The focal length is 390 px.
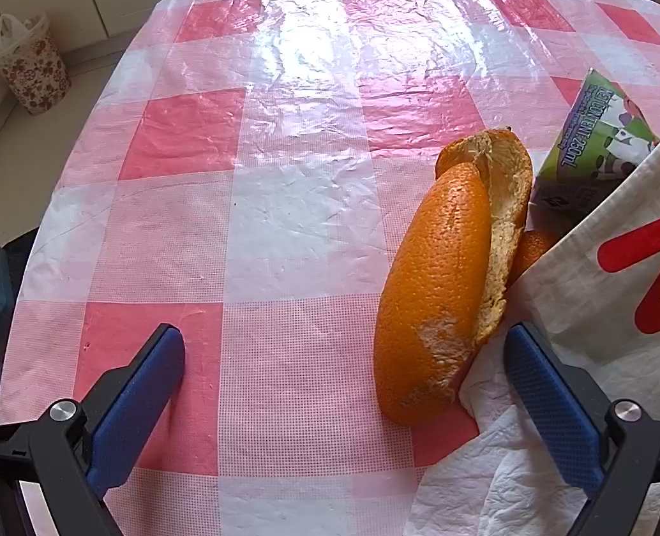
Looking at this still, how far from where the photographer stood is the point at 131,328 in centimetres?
12.2

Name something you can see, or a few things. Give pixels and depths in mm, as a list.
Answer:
- pink-checked table (296,89): 174 mm
- floral waste basket (25,71): 747 mm
- white napkin (500,499): 89 mm
- drink carton (596,141): 86 mm

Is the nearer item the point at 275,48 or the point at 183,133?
the point at 183,133

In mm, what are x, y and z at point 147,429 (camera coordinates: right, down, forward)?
(-47, 43, 89)

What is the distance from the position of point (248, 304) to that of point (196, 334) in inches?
0.79

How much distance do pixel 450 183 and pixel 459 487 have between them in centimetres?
9.2

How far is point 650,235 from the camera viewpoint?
0.07 meters

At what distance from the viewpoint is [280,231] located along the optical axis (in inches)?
5.44

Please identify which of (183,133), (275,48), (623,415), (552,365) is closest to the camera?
(623,415)

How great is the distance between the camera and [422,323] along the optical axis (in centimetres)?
9.3

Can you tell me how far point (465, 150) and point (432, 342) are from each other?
72 millimetres

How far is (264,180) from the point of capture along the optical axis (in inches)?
5.87

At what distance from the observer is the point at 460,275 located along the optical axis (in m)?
0.10

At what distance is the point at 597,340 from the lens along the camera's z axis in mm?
87

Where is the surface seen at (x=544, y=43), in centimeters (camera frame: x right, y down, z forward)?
(13.5, -13.7, 19.0)

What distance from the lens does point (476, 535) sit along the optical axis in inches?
3.43

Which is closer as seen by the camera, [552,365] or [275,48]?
[552,365]

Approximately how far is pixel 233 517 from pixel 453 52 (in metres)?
0.23
